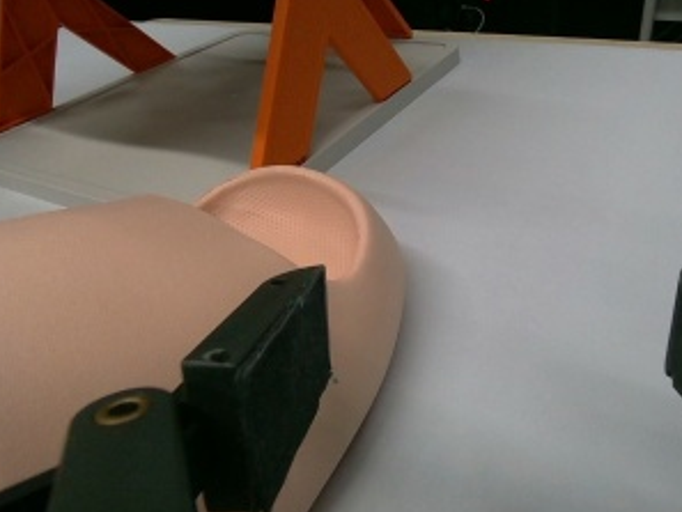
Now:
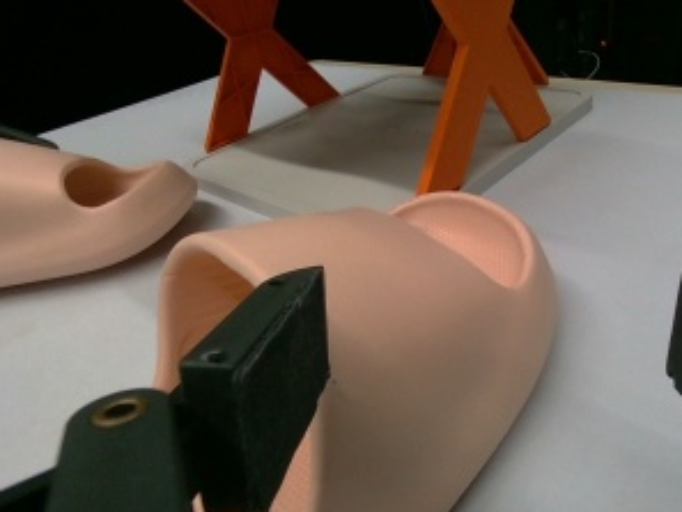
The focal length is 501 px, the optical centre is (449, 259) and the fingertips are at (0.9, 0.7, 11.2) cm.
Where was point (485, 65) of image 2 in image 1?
[318, 13]
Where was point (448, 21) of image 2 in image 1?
out of view
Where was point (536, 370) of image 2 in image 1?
[381, 369]
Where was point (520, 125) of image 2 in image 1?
[374, 82]
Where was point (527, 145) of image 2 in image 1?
[385, 105]
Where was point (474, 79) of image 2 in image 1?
[305, 30]
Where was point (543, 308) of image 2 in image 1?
[384, 297]
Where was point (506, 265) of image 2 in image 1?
[342, 249]
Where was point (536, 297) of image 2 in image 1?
[373, 285]
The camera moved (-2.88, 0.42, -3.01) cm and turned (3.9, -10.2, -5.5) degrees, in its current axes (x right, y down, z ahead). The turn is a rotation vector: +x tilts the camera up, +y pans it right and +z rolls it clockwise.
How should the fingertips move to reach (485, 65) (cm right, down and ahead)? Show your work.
Match in image 1: (318, 13)
Lens distortion: small
With the camera's turn undone = (318, 13) rotated by (-3.9, 10.2, 5.5) degrees = (433, 53)
Disparity in x = 433 − 485 = -52 px
Pixels from centre = 433 − 449 = -16 px
Depth = (focal length × move right − pixels from centre × move ahead) / disparity = (501 × (-2.88) − (-16) × (-3.01)) / (-52) = (-1442.88 − 48.16) / (-52) = -1491.04 / (-52) = 28.7 cm
Right of the camera = (x − centre x) × depth / focal length = (485 − 449) × 28.7 / 501 = 2.1 cm
Down from the camera = (y − centre y) × depth / focal length = (65 − 259) × 28.7 / 501 = -11.1 cm
From the fingertips = (right, down, depth) − fingertips = (2.1, -11.1, 28.7) − (0.9, 0.7, 11.2) = (1.2, -11.8, 17.5) cm
Between the fingers? no
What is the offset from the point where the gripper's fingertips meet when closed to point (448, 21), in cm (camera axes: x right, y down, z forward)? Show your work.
Match in image 1: out of view, so can't triangulate
Depth ≈ 25.5 cm
Right of the camera = (x − centre x) × depth / focal length = (448 − 449) × 25.5 / 501 = -0.1 cm
Down from the camera = (y − centre y) × depth / focal length = (21 − 259) × 25.5 / 501 = -12.1 cm
From the fingertips = (right, down, depth) − fingertips = (-0.1, -12.1, 25.5) − (0.9, 0.7, 11.2) = (-1.0, -12.8, 14.3) cm
Between the fingers? no
